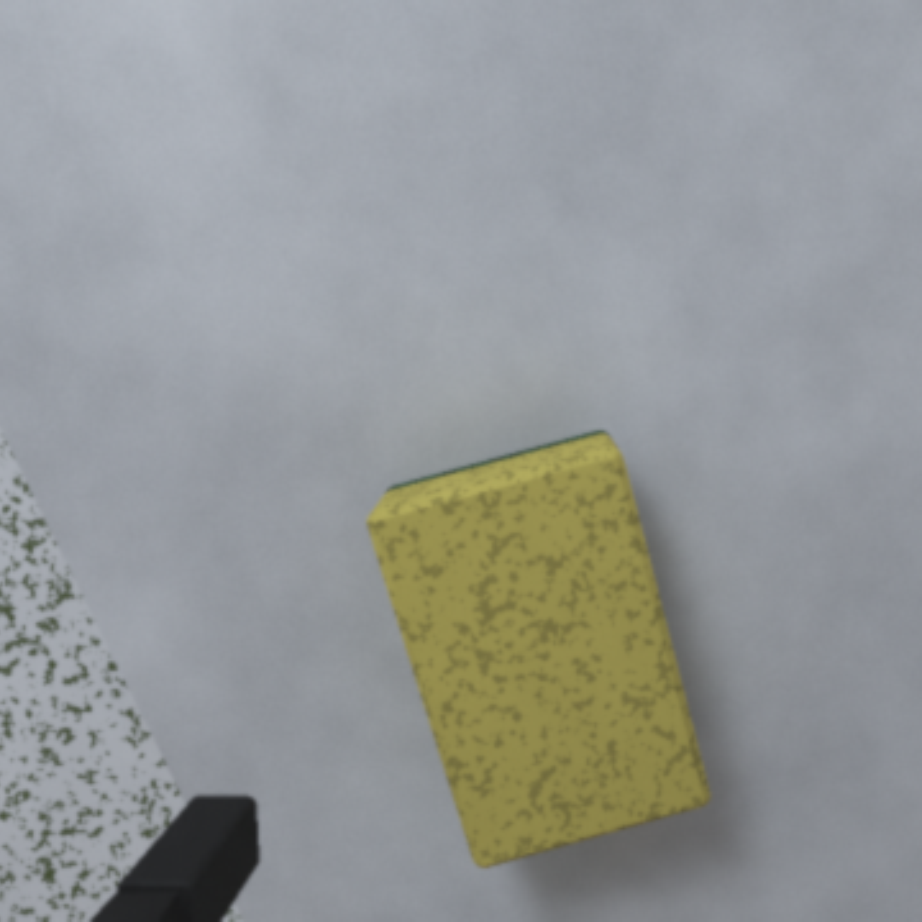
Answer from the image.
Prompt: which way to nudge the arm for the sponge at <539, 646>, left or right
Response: left

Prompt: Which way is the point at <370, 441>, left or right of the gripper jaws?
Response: left

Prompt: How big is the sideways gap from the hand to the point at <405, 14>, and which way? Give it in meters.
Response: 0.045 meters left

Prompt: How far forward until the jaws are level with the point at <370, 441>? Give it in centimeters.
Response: 9.2 centimeters

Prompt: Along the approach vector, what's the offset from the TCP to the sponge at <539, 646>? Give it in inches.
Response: 2.6 inches

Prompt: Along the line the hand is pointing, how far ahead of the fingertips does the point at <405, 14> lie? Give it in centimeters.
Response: 9.1 centimeters

